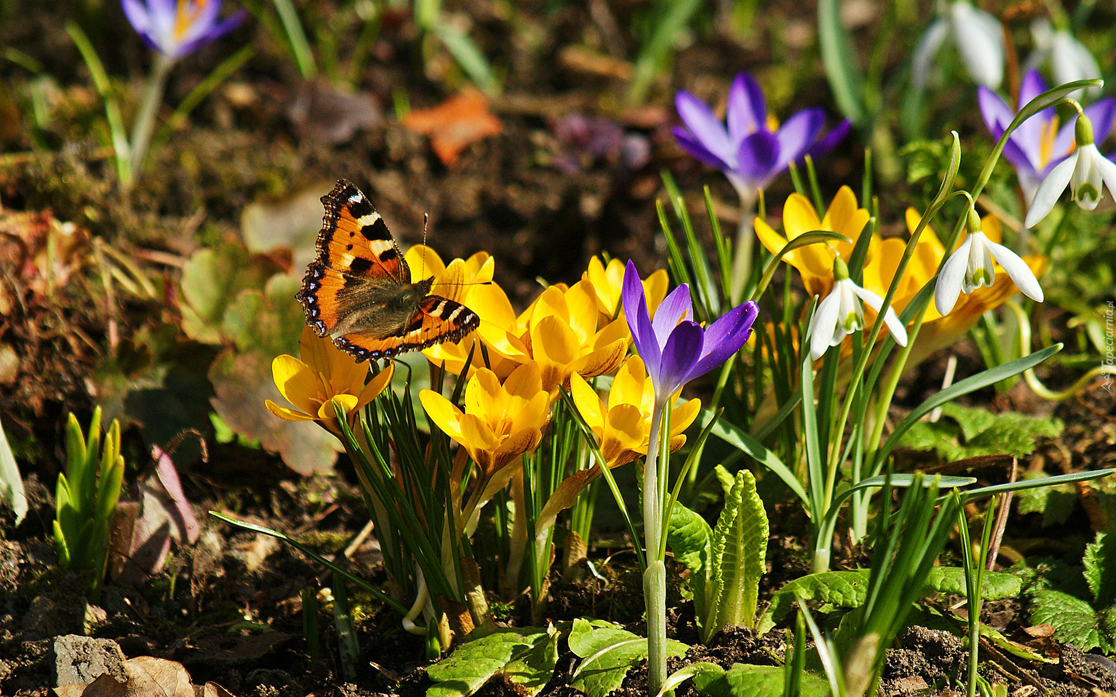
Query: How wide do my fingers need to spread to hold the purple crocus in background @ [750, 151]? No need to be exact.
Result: approximately 5 cm
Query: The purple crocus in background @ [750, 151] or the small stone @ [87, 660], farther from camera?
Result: the purple crocus in background
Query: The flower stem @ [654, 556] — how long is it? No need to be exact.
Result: approximately 7 cm
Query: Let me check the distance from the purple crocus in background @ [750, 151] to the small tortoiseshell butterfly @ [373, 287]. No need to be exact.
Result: approximately 14 cm
